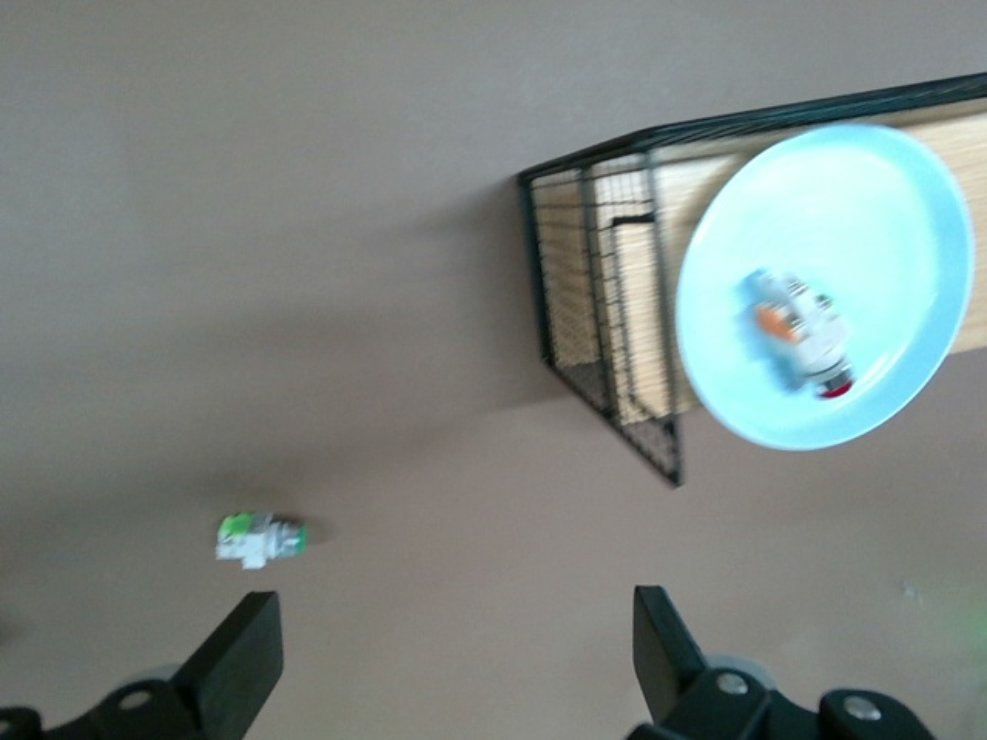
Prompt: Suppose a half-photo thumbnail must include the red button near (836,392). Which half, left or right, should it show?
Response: right

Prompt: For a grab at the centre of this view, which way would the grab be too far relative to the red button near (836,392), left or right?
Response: left

